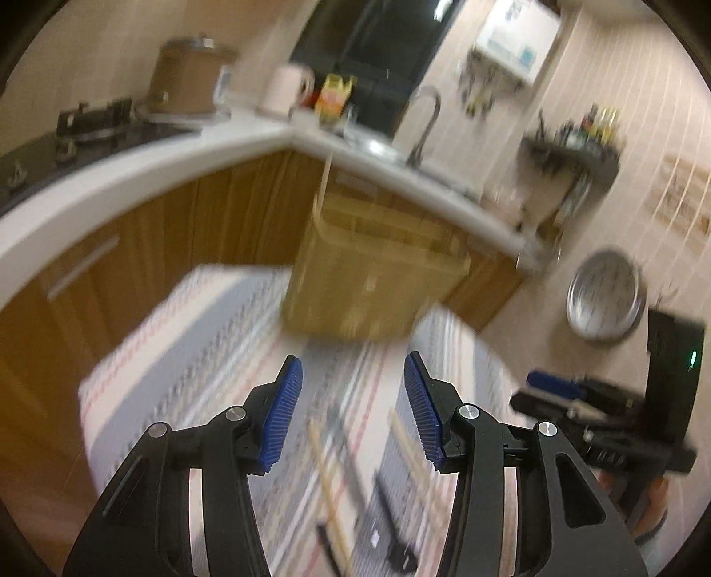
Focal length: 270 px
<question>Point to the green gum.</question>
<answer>Can't see any green gum</answer>
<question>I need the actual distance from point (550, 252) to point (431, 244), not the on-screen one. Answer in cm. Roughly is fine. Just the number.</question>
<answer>76</answer>
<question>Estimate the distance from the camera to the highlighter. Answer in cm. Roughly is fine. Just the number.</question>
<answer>No highlighter visible</answer>
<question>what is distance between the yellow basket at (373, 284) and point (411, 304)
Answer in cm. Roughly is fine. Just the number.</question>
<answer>7</answer>
